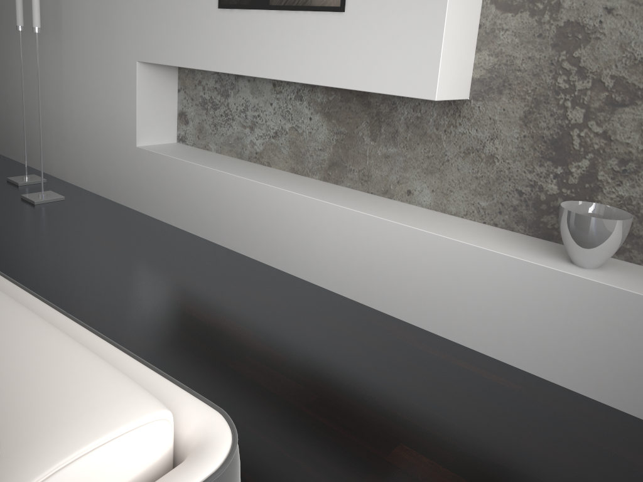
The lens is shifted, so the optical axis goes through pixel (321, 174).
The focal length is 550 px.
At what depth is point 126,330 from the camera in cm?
195

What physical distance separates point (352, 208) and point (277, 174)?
0.63m

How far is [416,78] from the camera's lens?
6.60 ft

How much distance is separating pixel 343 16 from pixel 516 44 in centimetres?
67

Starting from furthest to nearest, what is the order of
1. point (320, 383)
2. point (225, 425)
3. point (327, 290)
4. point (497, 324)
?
point (327, 290), point (497, 324), point (320, 383), point (225, 425)

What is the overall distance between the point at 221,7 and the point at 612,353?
6.92 feet

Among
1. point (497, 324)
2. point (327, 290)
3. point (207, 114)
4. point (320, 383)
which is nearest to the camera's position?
point (320, 383)

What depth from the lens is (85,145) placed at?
355 cm

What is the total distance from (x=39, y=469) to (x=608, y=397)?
179cm

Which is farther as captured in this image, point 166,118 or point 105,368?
point 166,118

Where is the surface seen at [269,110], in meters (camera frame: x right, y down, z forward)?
(-0.27, -0.33, 2.88)

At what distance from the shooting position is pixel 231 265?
259 centimetres

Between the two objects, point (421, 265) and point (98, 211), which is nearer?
point (421, 265)

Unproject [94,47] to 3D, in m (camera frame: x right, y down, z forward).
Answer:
(-1.37, -0.77, 3.34)

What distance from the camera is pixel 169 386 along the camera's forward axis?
1.93 ft

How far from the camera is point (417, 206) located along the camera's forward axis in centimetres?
240

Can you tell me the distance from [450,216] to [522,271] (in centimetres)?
48

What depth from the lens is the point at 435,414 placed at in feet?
5.34

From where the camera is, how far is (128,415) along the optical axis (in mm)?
486

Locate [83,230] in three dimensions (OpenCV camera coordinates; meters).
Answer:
(-1.24, 0.29, 2.89)

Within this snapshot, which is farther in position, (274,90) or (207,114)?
(207,114)

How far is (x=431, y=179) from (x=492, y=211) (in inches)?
11.3

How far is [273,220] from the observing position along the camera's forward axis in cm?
257
